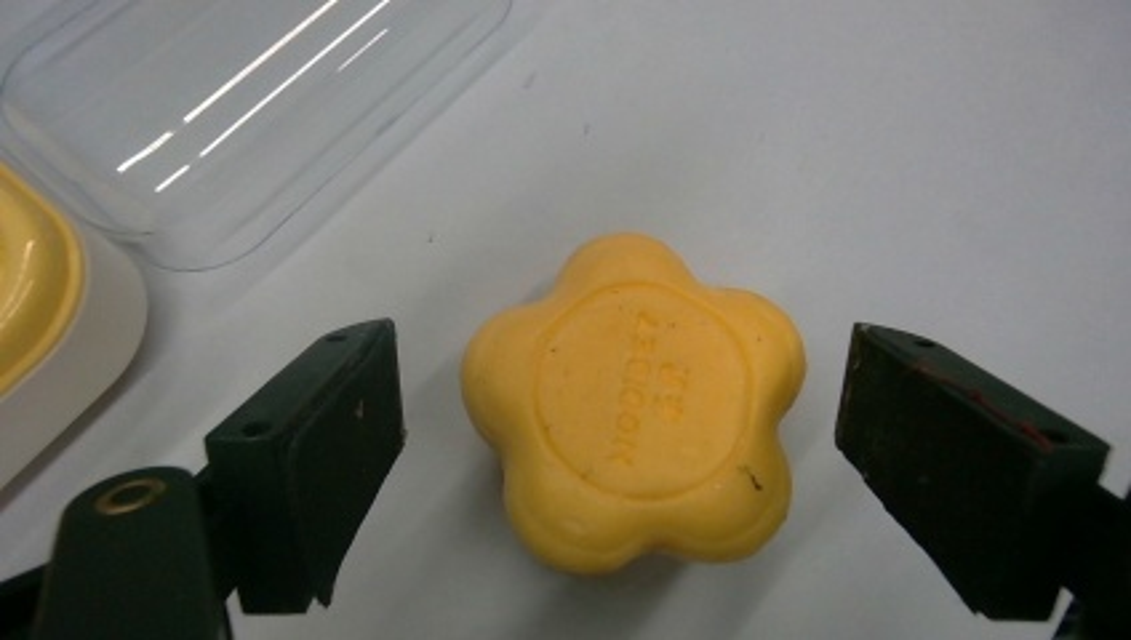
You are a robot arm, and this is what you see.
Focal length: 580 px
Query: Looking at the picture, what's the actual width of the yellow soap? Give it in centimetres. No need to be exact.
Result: 6
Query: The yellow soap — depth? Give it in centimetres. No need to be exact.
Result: 10
